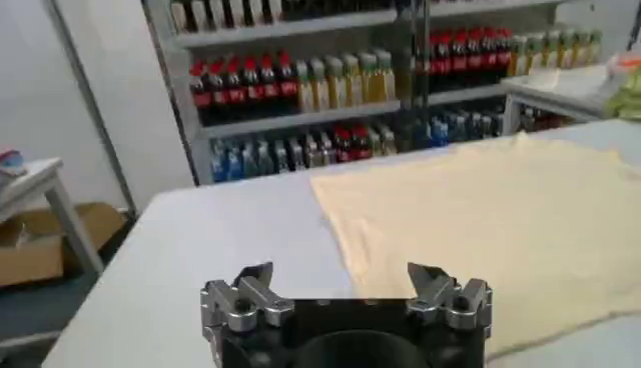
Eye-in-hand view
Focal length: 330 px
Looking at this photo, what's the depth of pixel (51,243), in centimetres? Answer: about 158cm
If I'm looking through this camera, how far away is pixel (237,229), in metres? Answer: about 0.53m
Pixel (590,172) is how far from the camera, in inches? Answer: about 23in
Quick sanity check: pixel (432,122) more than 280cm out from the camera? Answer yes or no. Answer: no
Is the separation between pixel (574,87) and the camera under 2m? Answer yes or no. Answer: yes
